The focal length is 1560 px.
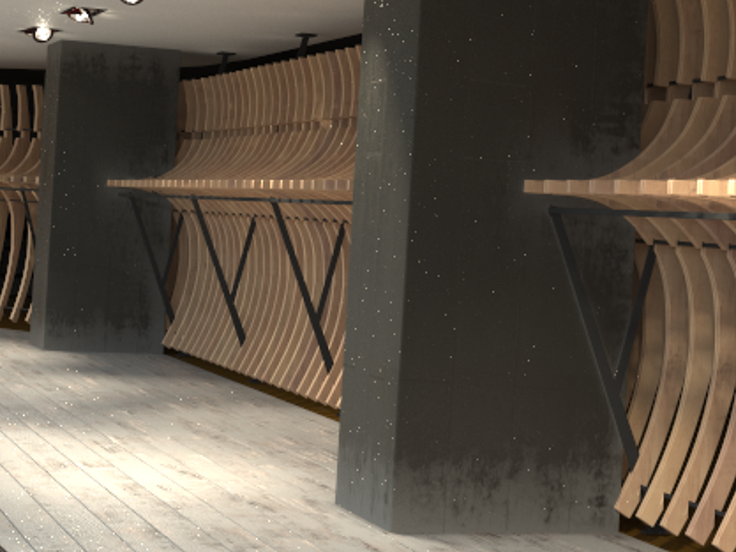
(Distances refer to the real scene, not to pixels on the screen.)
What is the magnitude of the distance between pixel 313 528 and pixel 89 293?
7.48m

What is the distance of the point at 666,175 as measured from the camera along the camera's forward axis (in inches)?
269

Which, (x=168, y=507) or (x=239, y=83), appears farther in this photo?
(x=239, y=83)

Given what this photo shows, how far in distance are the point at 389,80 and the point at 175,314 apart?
290 inches

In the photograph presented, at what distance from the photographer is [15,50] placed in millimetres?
14847

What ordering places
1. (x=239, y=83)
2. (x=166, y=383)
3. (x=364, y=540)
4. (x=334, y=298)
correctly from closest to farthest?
1. (x=364, y=540)
2. (x=334, y=298)
3. (x=166, y=383)
4. (x=239, y=83)

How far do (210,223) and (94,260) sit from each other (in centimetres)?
121

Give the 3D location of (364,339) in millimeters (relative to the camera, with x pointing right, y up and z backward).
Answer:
(-21, -287, -7174)

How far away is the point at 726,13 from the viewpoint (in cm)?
712

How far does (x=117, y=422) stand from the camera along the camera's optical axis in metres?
9.55

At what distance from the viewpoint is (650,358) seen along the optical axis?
24.6 ft

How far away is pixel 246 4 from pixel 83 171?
11.9ft

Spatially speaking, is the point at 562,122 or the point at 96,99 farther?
the point at 96,99

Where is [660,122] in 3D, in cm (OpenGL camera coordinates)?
(135, 72, -745)

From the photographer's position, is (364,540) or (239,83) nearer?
(364,540)

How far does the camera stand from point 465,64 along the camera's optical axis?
6856 millimetres

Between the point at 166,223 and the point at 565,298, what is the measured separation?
7.54 m

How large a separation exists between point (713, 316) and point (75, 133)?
7.89 metres

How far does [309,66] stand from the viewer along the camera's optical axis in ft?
38.1

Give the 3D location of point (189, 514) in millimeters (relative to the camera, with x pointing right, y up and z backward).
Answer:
(-784, -1045, -6885)

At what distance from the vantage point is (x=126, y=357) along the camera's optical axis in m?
13.6

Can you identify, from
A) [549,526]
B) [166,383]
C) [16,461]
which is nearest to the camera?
[549,526]

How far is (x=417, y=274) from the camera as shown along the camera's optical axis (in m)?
6.82
